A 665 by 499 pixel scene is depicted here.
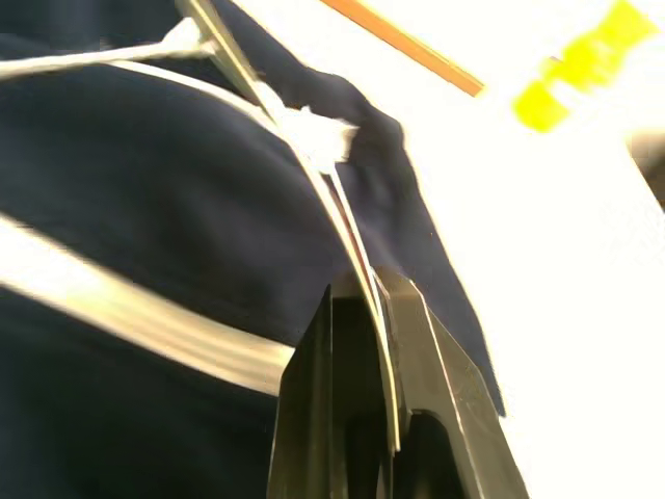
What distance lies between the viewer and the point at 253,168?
4.29 inches

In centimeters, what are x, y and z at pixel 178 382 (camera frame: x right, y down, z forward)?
(-3.3, 2.9, 9.0)

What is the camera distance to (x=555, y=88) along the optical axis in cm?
36.1

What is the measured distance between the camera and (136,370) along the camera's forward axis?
3.46 inches

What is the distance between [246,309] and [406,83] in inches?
10.81

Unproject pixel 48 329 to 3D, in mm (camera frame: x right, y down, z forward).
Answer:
(-57, 17, 84)

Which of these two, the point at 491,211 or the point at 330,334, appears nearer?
the point at 330,334

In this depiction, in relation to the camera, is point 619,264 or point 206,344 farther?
point 619,264

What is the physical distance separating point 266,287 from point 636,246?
358 millimetres

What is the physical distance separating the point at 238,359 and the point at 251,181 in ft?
0.149

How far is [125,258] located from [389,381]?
69mm

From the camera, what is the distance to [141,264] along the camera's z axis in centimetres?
9.6

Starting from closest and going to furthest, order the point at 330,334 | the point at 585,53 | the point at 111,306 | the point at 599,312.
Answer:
the point at 330,334 < the point at 111,306 < the point at 599,312 < the point at 585,53

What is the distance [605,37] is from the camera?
32.9cm

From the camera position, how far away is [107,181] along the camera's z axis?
0.320 feet

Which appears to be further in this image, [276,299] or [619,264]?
[619,264]

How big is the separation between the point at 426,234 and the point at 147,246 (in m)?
0.107

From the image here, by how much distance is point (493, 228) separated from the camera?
0.825ft

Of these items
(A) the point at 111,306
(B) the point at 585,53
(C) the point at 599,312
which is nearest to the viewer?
(A) the point at 111,306

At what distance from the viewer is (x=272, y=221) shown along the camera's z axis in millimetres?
111

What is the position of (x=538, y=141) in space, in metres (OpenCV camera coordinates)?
(0.195, -0.098, 0.377)

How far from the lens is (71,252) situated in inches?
3.57

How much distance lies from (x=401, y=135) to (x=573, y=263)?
0.179 meters
